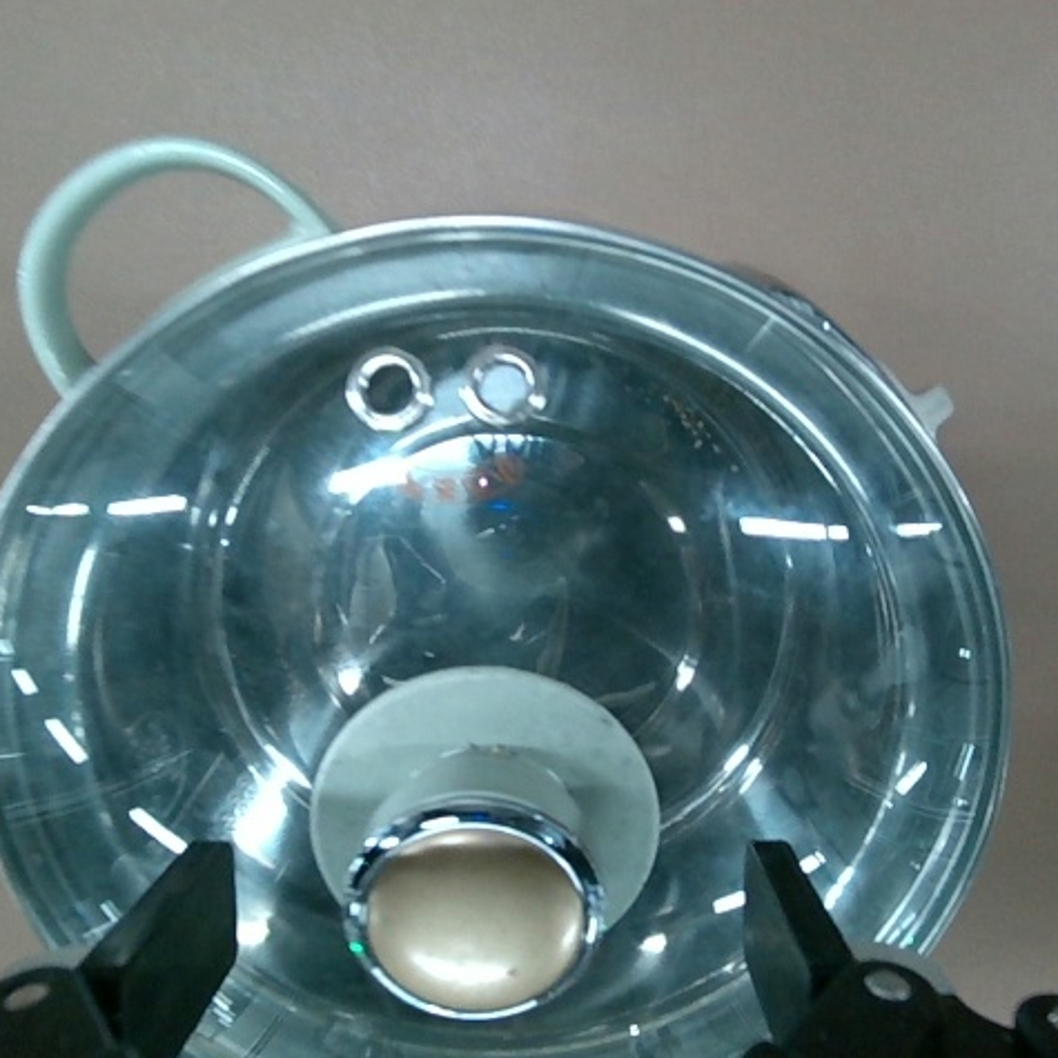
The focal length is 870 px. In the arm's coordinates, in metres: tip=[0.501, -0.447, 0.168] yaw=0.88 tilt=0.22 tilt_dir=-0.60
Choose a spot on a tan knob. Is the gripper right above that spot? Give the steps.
Tan knob: pixel (477, 918)
Spot straight below the gripper: (491, 859)
Gap right in the picture ≈ 0.000 m
Gap up in the picture ≈ 0.004 m
Picture right, in the arm's axes = (cos(yaw), sin(yaw)) = (cos(0.88), sin(0.88)) = (0.637, 0.771)
Picture up, in the arm's axes = (-sin(yaw), cos(yaw)) = (-0.771, 0.637)
Move = gap right × picture right + gap up × picture up = 0.000 × (0.637, 0.771) + 0.004 × (-0.771, 0.637) = (-0.003, 0.003) m
New position = tip + move = (0.501, -0.447) + (-0.003, 0.003) = (0.498, -0.444) m
Length of the move = √((-0.003)² + 0.003²) = 0.004 m
Lined up (within 0.02 m)? 0.004 < 0.02, so yes
